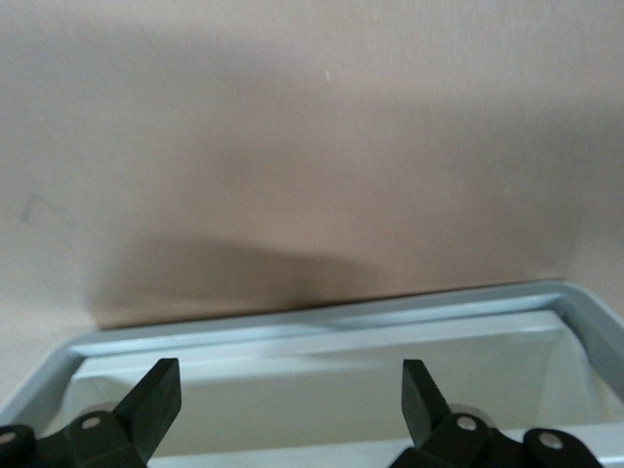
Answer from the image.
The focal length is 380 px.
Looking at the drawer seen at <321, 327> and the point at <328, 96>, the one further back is the drawer seen at <321, 327>.
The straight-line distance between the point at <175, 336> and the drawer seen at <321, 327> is 3.1 in.
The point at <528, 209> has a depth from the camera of 6.9 in.
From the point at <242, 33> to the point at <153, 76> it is 1.6 in.
